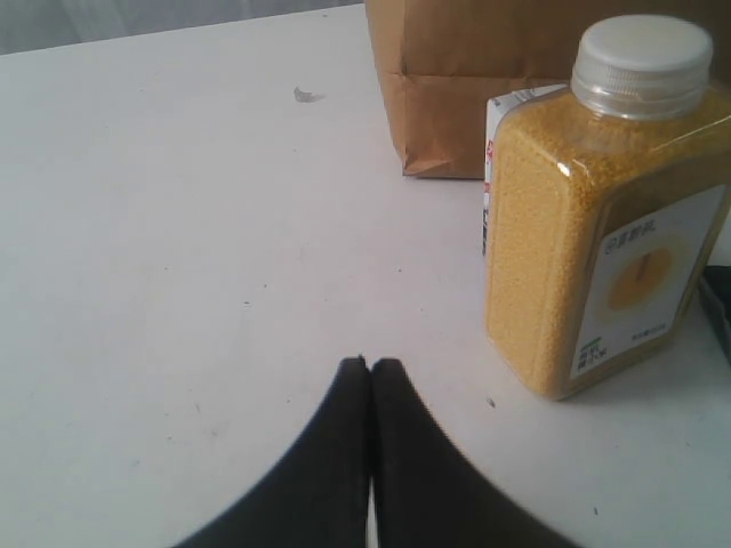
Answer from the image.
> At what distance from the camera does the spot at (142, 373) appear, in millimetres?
261
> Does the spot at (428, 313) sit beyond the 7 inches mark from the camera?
Yes
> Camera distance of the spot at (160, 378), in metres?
0.257
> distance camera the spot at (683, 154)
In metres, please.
0.162
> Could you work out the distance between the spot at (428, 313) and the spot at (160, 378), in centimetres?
12.8
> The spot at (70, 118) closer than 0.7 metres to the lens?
Yes
